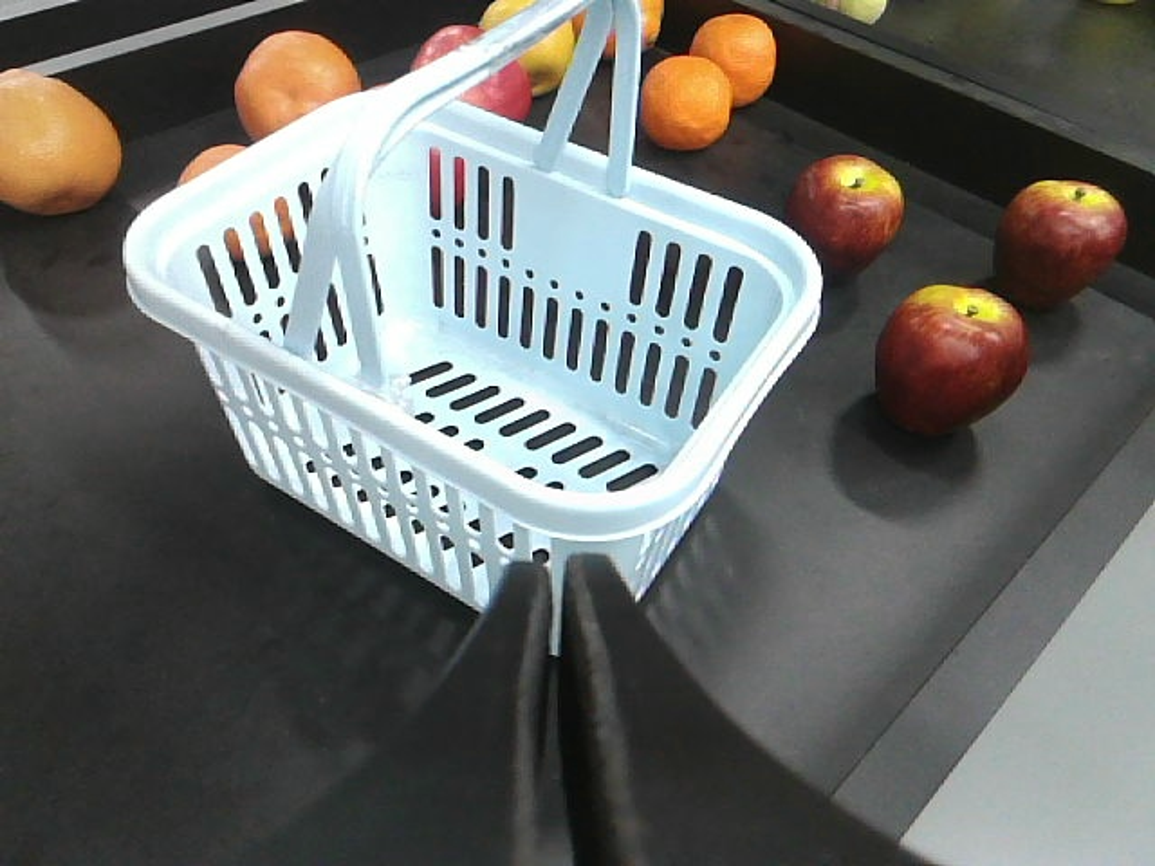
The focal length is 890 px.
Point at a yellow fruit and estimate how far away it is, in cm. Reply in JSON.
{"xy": [62, 152], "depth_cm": 59.4}
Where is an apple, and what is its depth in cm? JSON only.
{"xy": [951, 350], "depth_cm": 47.3}
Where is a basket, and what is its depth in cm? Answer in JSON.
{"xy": [498, 343], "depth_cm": 54.3}
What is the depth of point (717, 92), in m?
0.697
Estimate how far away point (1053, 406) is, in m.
0.544
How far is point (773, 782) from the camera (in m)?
0.069
